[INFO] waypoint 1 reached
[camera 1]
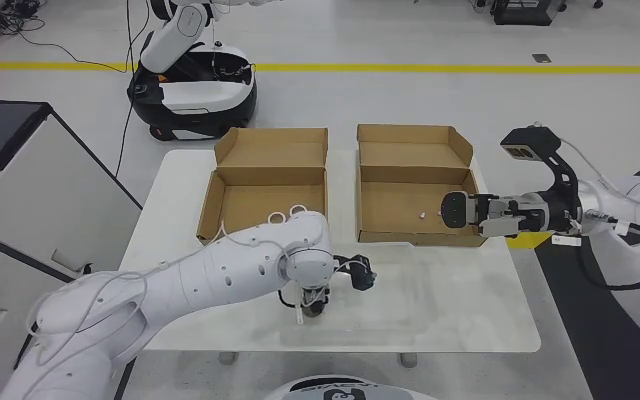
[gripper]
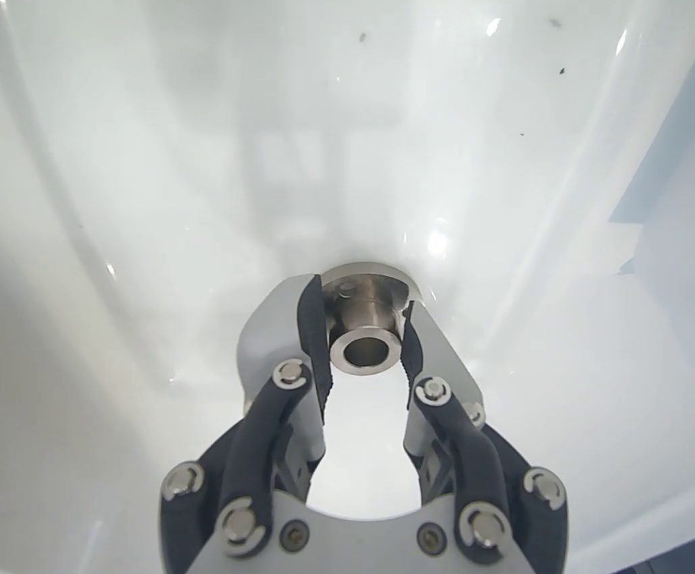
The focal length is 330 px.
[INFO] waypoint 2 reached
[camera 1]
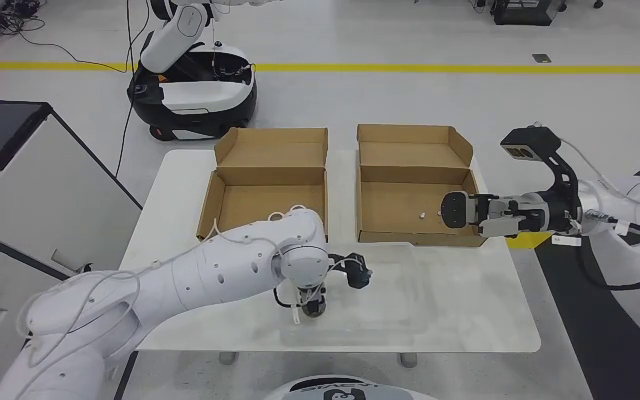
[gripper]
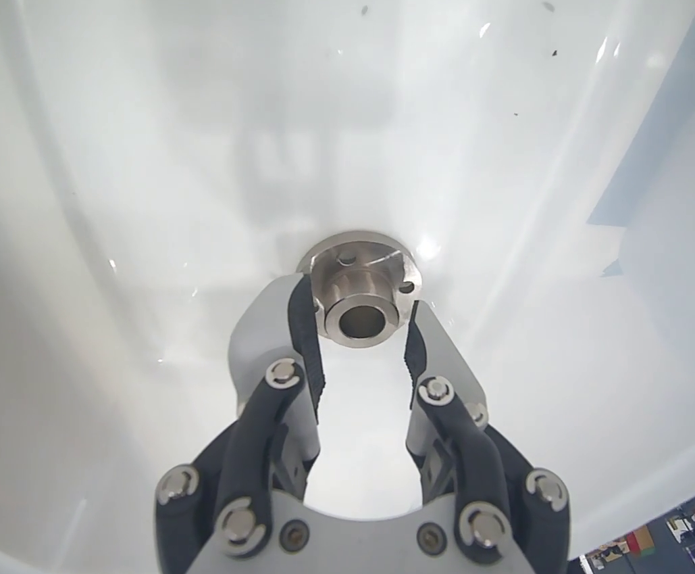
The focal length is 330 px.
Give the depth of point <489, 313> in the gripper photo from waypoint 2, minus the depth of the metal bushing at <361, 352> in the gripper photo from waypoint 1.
2.5 centimetres
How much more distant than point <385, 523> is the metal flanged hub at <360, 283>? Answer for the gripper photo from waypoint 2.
~7.0 centimetres
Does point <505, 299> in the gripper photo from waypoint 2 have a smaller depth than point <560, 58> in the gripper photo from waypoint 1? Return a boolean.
false
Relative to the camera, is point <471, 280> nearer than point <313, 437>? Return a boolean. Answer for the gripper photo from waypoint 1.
false
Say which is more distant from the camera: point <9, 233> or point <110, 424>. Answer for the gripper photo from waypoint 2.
point <110, 424>
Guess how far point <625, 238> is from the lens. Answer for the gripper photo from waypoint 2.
~14.0 centimetres
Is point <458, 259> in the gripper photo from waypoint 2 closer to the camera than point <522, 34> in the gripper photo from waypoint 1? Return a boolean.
false
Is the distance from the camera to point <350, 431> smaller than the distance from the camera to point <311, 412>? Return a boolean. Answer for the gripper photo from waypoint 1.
false
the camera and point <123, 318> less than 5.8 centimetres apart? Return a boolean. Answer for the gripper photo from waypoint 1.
false
